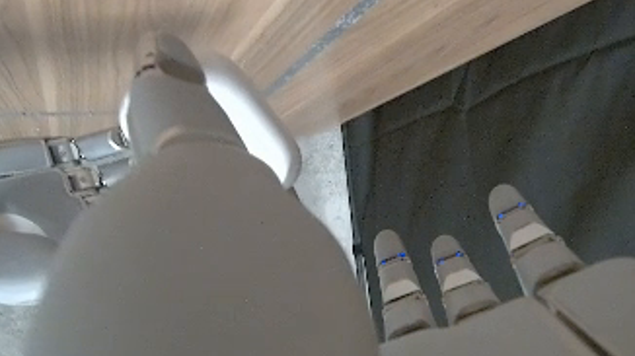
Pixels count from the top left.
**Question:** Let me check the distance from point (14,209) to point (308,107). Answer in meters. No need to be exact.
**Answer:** approx. 0.48 meters

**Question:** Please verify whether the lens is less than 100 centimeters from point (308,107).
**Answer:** yes

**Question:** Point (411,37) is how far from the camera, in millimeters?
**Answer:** approx. 510 millimeters

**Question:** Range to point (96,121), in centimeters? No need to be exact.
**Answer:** approx. 67 centimeters

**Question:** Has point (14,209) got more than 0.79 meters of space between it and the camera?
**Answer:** no

